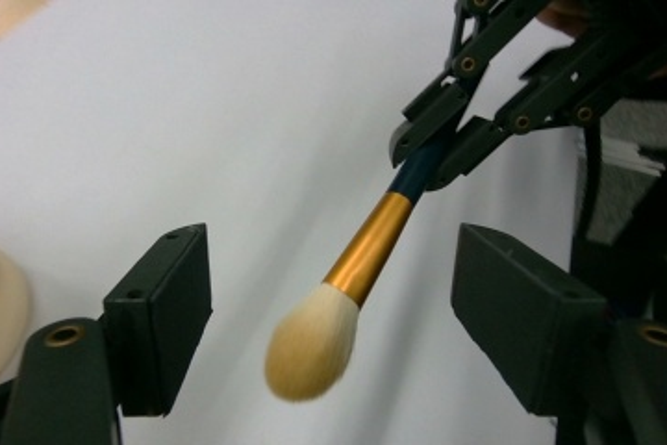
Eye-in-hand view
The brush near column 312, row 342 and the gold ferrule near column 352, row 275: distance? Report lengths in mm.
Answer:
26 mm
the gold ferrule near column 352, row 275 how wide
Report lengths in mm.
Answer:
13 mm
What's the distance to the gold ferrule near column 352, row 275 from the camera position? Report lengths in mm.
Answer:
130 mm
